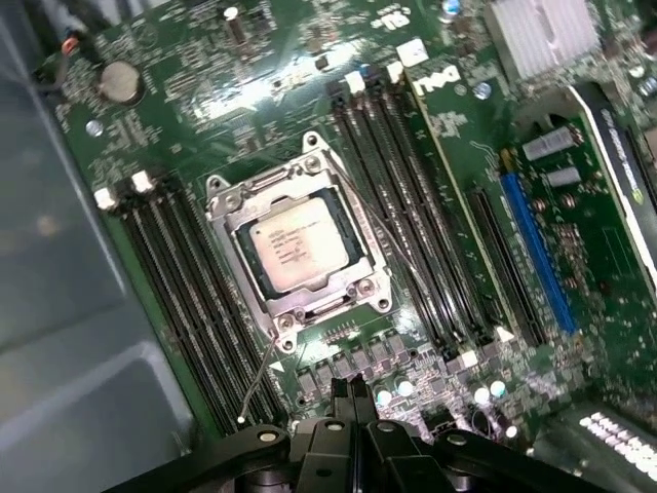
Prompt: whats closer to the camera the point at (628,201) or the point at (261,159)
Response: point at (628,201)

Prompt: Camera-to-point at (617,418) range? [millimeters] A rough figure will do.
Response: 199

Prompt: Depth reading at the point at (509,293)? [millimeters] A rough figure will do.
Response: 215

